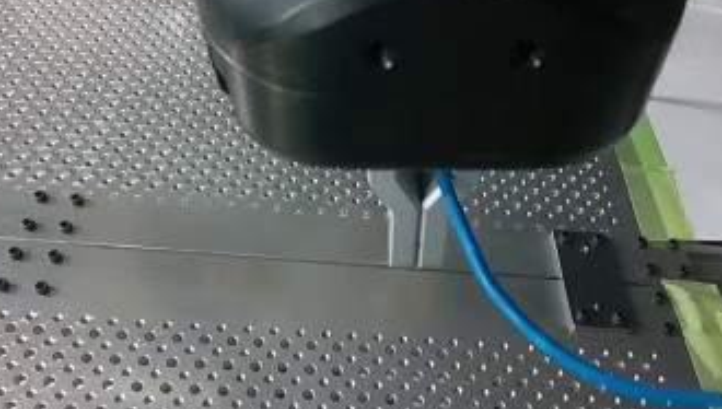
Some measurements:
**Question:** Find the depth of pixel x=44, y=364. Use inches. Roughly is fine. Answer in a sentence.
**Answer:** From the viewpoint of this photo, pixel x=44, y=364 is 19 inches away.

**Question:** How far off is pixel x=331, y=351 from pixel x=357, y=237 in inches? Roughly is fine. Answer in a sentence.
**Answer:** As the crow flies, pixel x=357, y=237 to pixel x=331, y=351 is 4 inches.

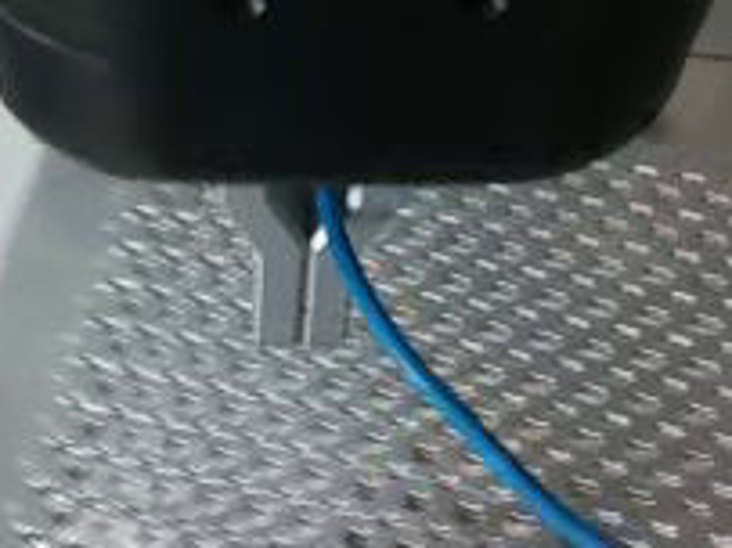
**Question:** Find the depth of pixel x=63, y=420. Use inches. Roughly is fine. Answer in a sentence.
**Answer:** From the viewpoint of this photo, pixel x=63, y=420 is 18 inches away.

**Question:** How far off is pixel x=513, y=506 from pixel x=63, y=420 in inches? Roughly is fine. Answer in a sentence.
**Answer:** As the crow flies, pixel x=63, y=420 to pixel x=513, y=506 is 8 inches.

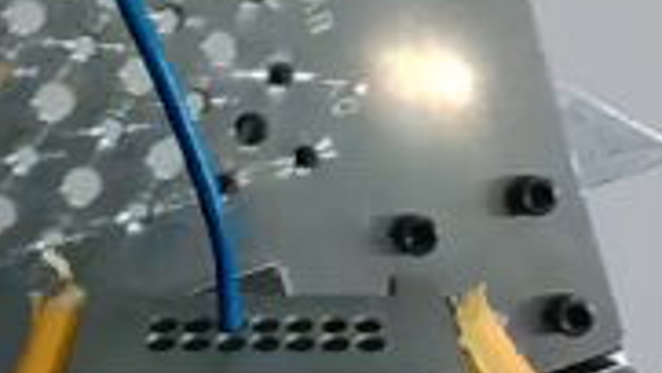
**Question:** Find the depth of pixel x=148, y=268. Use inches. Roughly is fine. Answer in a sentence.
**Answer:** From the viewpoint of this photo, pixel x=148, y=268 is 10 inches away.

**Question:** How far off is pixel x=568, y=294 from pixel x=60, y=74 in inches? Roughly is fine. Answer in a sentence.
**Answer:** As the crow flies, pixel x=60, y=74 to pixel x=568, y=294 is 5 inches.

